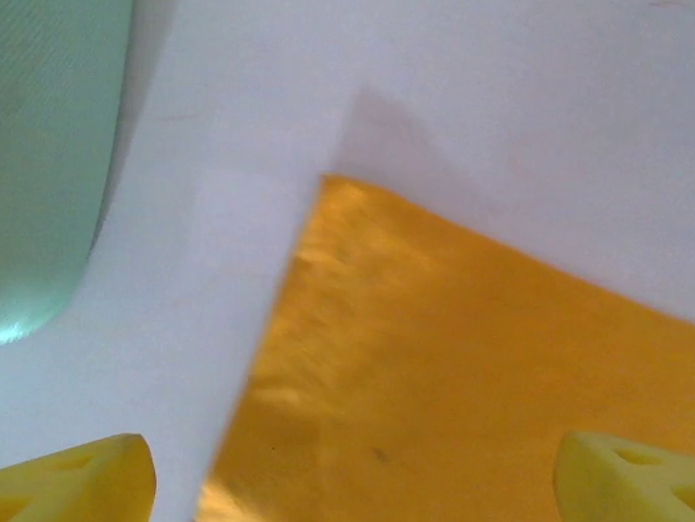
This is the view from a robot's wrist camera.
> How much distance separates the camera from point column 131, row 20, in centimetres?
17
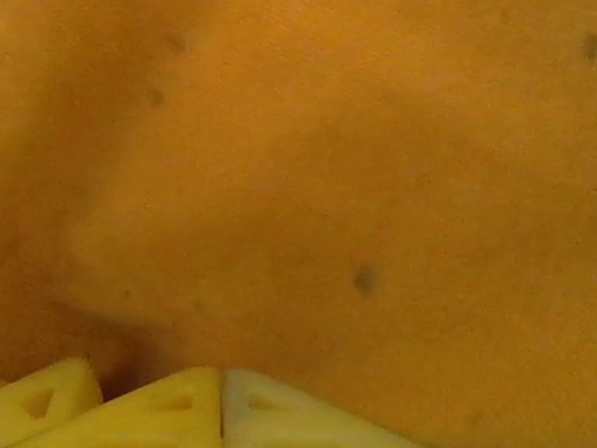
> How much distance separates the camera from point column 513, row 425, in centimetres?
8
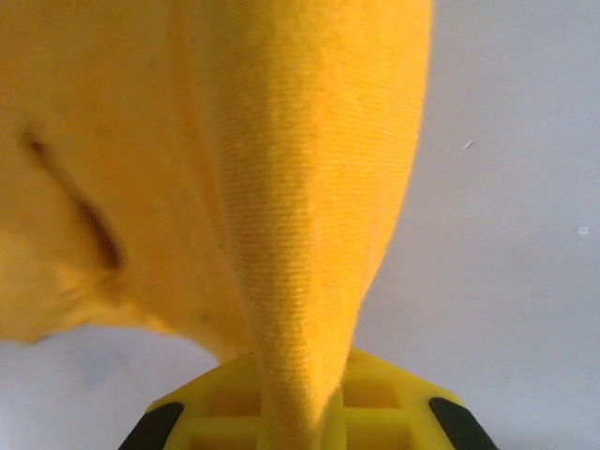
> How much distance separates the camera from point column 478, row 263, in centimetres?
13
